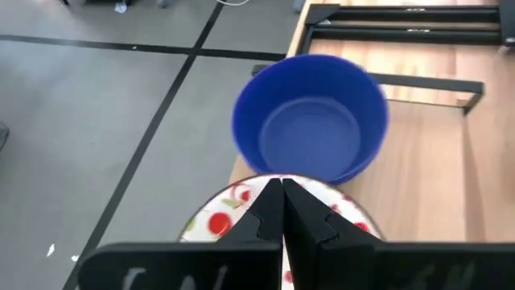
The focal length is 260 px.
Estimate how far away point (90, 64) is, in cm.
210.4
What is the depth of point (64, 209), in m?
1.497
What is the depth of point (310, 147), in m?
0.227
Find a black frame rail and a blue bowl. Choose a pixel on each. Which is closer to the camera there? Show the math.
Black frame rail: at (324, 13), depth ≈ 52.1 cm
Blue bowl: at (310, 113), depth ≈ 24.3 cm
Comparison: 24.3 < 52.1
Answer: blue bowl
